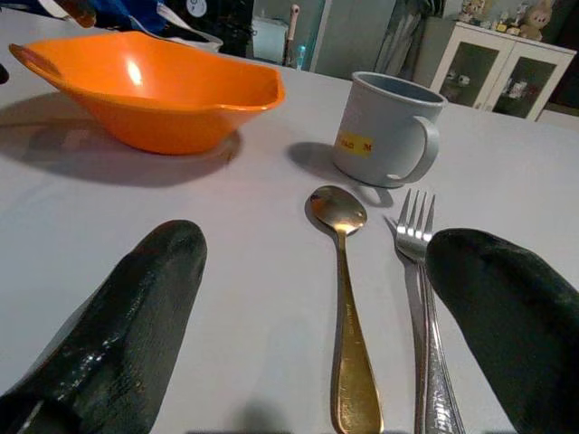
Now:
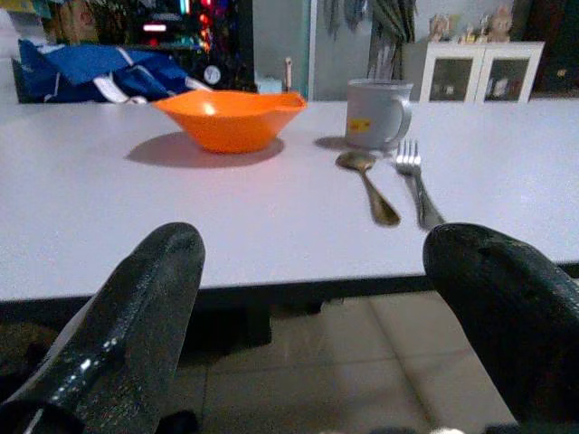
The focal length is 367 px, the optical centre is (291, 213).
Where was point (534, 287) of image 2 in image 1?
on the gripper
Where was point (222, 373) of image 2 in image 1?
hidden
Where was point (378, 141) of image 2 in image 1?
[378, 176]
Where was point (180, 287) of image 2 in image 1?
on the gripper
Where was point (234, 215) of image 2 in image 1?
hidden
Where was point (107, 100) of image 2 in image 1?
[44, 12]
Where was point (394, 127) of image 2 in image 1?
[407, 164]
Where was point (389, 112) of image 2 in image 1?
[404, 138]
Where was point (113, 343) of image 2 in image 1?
on the gripper
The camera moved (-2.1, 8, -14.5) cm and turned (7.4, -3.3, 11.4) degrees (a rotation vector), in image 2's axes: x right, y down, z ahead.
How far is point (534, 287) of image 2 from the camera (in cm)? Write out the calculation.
Same point in image 1: it moves with the camera, so can't triangulate
Depth: about 6.6 cm
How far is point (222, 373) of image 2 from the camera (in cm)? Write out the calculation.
Same point in image 1: hidden, so can't triangulate
Depth: about 98.0 cm
